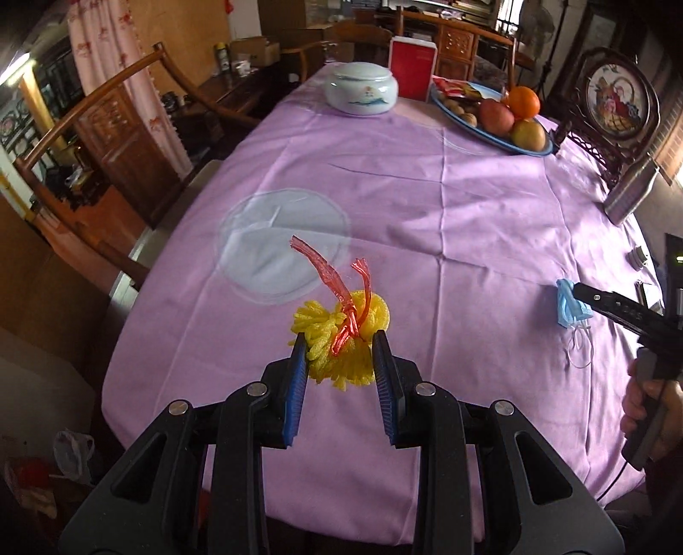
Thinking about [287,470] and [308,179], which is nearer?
[287,470]

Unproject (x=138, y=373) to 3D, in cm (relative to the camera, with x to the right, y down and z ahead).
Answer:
(-21.2, 10.5, 19.7)

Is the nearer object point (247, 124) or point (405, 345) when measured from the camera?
point (405, 345)

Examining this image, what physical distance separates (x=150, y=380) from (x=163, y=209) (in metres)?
0.661

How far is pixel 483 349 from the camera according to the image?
0.734 feet

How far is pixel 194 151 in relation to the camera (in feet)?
4.829

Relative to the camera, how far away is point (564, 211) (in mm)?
320

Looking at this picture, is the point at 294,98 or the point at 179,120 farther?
the point at 179,120

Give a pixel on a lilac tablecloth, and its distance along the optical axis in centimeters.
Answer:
(427, 214), 30.1 centimeters

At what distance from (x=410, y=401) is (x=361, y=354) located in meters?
0.041

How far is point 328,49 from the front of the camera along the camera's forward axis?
1.114m

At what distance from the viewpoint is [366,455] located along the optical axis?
0.180 meters

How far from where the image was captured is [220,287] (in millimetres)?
252

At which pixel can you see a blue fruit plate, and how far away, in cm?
(491,132), 40.3 cm

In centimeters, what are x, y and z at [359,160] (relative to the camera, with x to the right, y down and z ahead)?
(2.4, -15.9, 34.7)

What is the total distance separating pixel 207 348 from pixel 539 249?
1.365 ft

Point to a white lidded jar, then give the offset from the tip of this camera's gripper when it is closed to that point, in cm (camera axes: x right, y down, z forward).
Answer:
(361, 88), offset (3.2, -34.5, 23.0)

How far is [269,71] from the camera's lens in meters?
1.543

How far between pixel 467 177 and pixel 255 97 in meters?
1.854

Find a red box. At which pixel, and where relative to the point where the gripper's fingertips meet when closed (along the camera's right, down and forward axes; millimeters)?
[413,73], offset (147, -447, 281)

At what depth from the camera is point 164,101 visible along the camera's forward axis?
1104 millimetres
